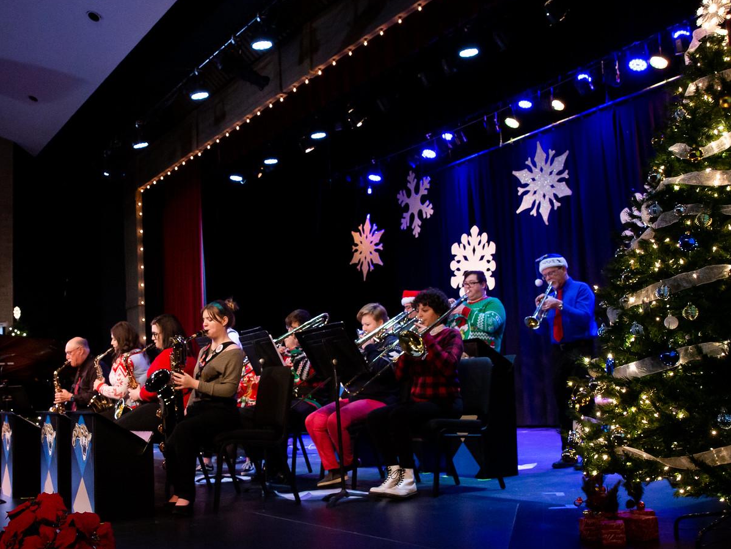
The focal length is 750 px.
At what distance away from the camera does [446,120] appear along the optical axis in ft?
29.1

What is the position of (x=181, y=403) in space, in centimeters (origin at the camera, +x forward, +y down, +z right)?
(525, 92, -133)

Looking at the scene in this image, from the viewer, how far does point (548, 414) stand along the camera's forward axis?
9.18 m

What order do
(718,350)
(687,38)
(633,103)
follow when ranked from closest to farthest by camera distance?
(718,350)
(687,38)
(633,103)

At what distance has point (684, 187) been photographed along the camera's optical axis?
348 centimetres

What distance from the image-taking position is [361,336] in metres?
6.60

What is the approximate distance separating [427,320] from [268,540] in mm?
2184

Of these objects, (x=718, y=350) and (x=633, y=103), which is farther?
(x=633, y=103)

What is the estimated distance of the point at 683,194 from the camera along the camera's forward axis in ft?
11.4

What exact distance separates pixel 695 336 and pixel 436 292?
2420 mm

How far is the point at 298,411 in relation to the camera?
6.18 meters

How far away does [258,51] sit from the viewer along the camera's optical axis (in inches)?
334

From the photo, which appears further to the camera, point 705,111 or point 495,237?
point 495,237

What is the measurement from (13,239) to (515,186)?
8.00 m

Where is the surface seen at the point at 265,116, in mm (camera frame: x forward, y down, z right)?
(9591, -2024, -1299)

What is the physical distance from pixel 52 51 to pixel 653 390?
8.53 m

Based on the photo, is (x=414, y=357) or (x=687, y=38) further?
(x=687, y=38)

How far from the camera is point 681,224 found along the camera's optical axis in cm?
345

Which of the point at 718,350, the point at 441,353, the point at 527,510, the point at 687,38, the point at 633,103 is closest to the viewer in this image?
the point at 718,350

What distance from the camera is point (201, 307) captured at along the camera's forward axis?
11461 millimetres

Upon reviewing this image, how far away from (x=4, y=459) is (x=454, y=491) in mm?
3528

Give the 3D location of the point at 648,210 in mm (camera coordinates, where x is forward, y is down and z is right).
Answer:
(3627, -289, 1282)

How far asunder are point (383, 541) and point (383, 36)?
18.2ft
